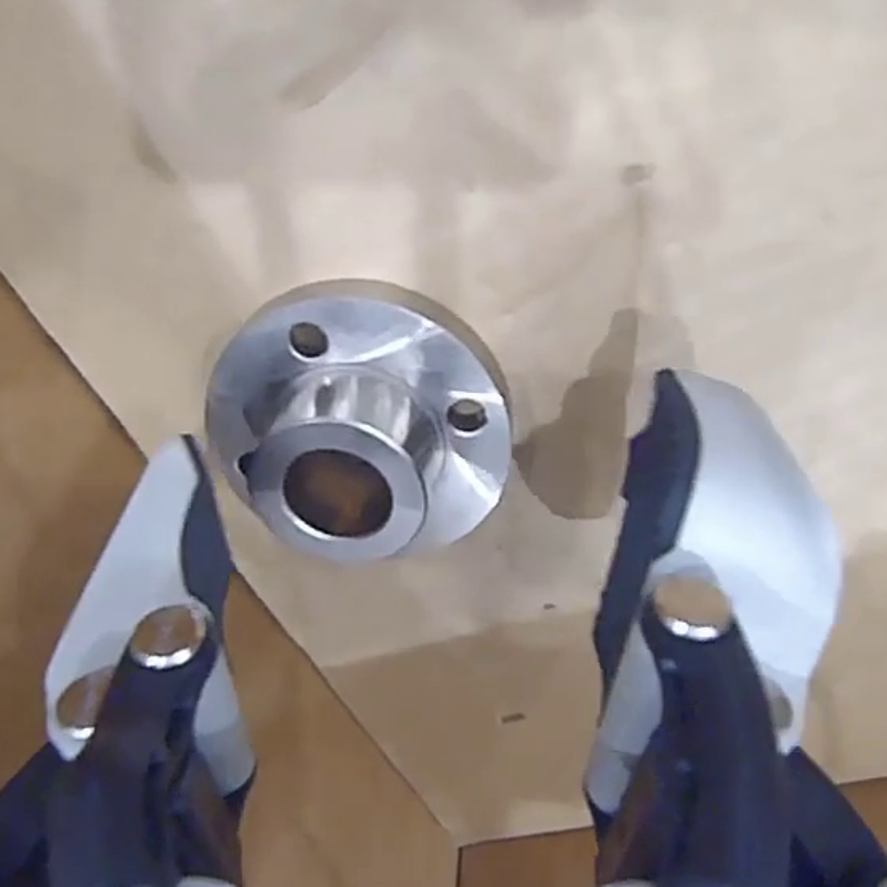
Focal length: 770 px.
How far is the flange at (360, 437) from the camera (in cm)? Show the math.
Physical span ≈ 4.6 cm
Edge pixels: (329, 283), (385, 558)
Span in pixels = sqrt((385 - 329)^2 + (558 - 283)^2) = 281 px
Distance = focal length * physical span / span in pixels = 770 * 4.6 / 281 = 12.6 cm
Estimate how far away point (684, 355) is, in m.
0.127
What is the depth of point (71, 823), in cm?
6.9
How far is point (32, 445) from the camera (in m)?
0.132
